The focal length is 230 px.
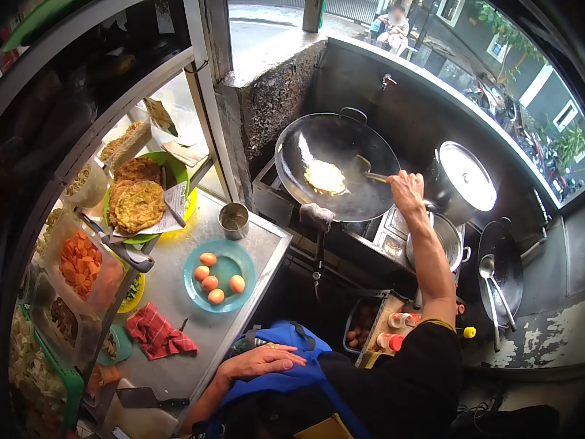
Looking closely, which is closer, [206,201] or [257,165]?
[206,201]

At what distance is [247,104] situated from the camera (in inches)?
22.12

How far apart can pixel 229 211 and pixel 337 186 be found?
0.425 metres

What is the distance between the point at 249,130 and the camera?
25.91 inches

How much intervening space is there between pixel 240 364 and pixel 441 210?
0.824m

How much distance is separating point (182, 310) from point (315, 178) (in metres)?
0.665

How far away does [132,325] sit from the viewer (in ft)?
1.692

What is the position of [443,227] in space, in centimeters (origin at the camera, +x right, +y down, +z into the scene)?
(56.4, 2.4, 70.1)

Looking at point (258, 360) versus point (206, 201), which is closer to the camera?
point (258, 360)

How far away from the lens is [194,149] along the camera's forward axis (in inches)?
17.84

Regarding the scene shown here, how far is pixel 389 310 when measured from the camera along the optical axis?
2.296 feet

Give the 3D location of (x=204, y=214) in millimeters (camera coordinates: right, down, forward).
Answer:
(-297, -17, 719)

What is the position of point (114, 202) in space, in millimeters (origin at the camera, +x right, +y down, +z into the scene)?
(-370, -40, 361)

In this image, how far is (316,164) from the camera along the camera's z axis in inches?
34.24

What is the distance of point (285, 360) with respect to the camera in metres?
0.356

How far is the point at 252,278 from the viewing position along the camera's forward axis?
2.085ft

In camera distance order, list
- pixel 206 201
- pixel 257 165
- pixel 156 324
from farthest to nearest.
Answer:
pixel 257 165 > pixel 206 201 > pixel 156 324

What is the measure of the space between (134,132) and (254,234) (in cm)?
47.7

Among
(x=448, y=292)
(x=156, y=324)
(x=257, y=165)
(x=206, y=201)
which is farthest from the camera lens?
(x=257, y=165)

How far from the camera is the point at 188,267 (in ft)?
2.033

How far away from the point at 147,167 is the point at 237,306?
44.8 centimetres

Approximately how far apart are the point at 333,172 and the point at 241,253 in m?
0.483
